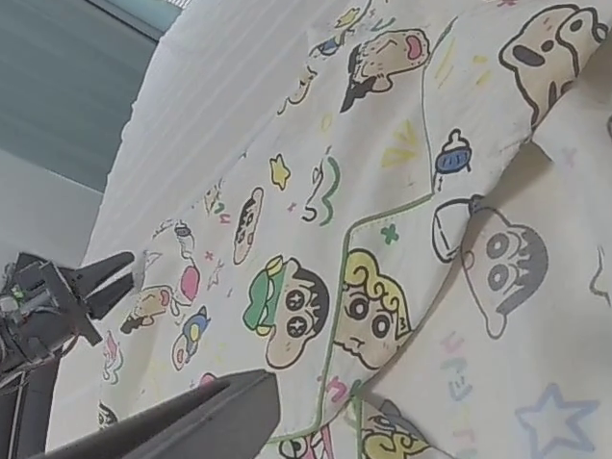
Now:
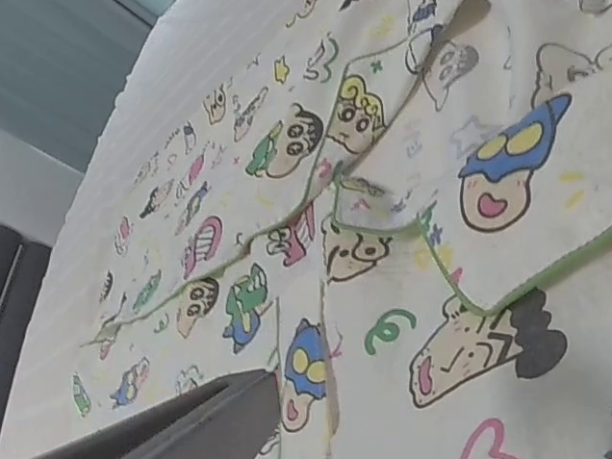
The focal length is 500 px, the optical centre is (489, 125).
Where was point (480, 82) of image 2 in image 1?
[556, 312]
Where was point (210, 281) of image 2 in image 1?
out of view
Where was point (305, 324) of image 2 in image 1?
out of view
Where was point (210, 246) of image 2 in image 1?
hidden
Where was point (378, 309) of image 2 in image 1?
out of view
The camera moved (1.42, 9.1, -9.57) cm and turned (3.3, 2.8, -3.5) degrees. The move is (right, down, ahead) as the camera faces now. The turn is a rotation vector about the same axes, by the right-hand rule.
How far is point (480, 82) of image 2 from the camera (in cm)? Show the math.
Same point in image 1: (556, 312)
Lens distortion: too large to triangulate
Depth: about 24.6 cm
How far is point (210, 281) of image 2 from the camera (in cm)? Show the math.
Same point in image 1: out of view, so can't triangulate
Depth: about 30.8 cm
